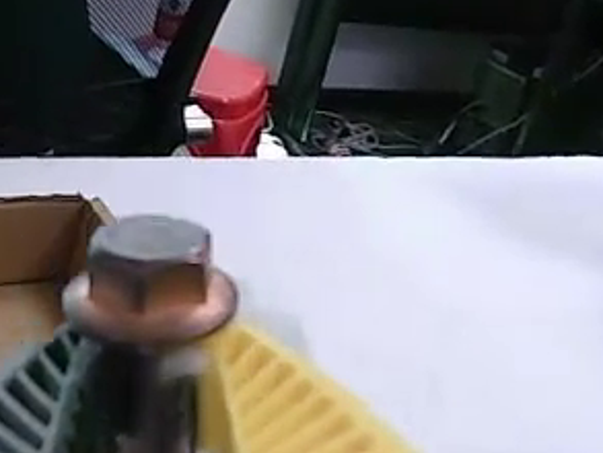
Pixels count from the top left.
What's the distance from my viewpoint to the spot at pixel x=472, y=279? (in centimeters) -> About 54.1 centimeters.
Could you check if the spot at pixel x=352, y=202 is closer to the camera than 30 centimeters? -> No.
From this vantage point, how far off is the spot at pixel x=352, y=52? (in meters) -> About 2.551 meters.
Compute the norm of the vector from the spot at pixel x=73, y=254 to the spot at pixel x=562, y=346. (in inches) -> About 9.8 inches.
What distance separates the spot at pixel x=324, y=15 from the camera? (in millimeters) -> About 2347 millimeters.
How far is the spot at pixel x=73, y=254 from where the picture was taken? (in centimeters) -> About 43.8 centimeters.
